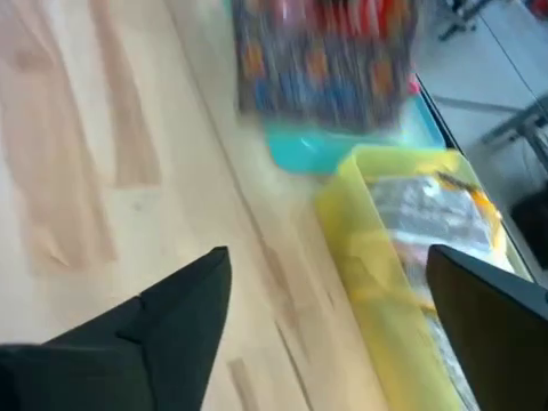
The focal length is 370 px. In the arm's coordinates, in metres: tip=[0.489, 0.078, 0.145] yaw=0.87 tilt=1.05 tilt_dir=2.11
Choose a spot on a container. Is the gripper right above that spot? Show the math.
Container: at (309, 148)
Spot straight below the gripper: (193, 360)
Error right in the image ≈ 0.057 m
Error up in the image ≈ 0.163 m
Image right, in the arm's axes = (cos(yaw), sin(yaw)) = (cos(0.87), sin(0.87)) = (0.645, 0.764)
Image up, in the arm's axes = (-sin(yaw), cos(yaw)) = (-0.764, 0.645)
Move = error right · image right + error up · image up = 0.057 · (0.645, 0.764) + 0.163 · (-0.764, 0.645) = (-0.088, 0.149) m
Goal = tip + move = (0.489, 0.078) + (-0.088, 0.149) = (0.401, 0.227) m
Distance to move = √((-0.088)² + 0.149²) = 0.173 m
Lined up (within 0.02 m)? 0.173 ≥ 0.02, so no
